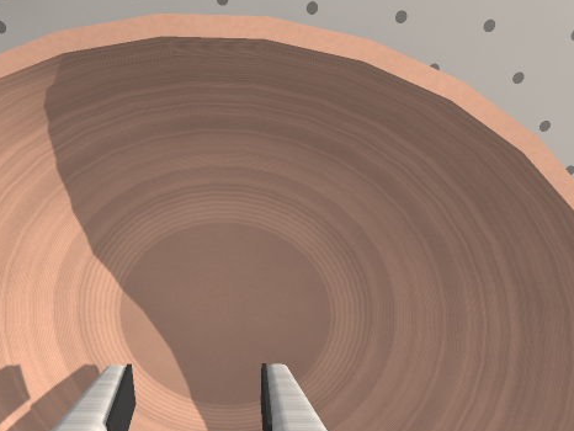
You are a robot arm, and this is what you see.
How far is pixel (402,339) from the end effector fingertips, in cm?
7.1 cm.
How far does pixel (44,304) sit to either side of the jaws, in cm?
Left by 5.1 cm.
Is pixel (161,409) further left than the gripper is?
Yes.
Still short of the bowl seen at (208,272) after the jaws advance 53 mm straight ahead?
No.
